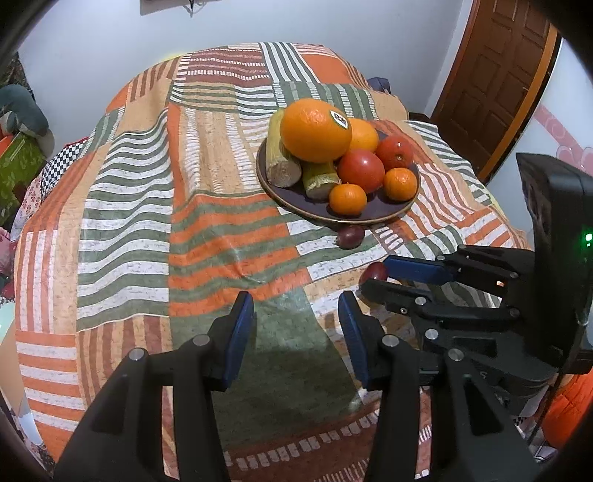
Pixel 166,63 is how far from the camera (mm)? 311 mm
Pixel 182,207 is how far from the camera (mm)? 201 mm
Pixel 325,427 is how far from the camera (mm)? 99 mm
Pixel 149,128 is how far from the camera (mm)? 264 mm
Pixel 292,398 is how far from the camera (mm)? 113 mm
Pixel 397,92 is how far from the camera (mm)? 1446 mm
